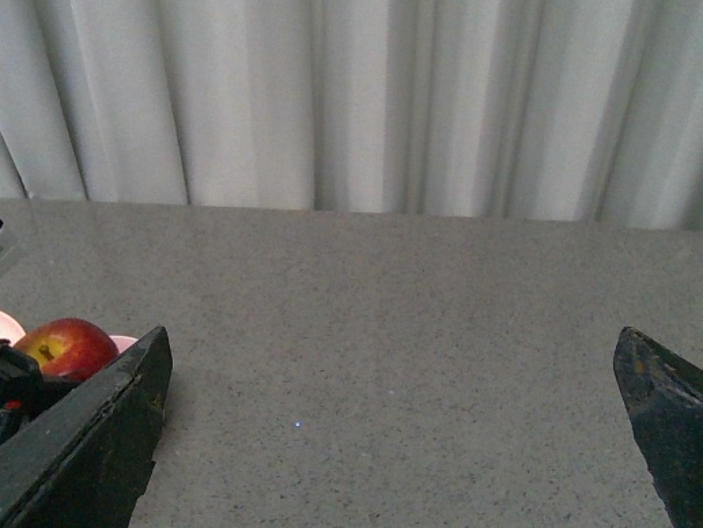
- tool tip to the apple at column 70, row 347 (centimeters): 34.1
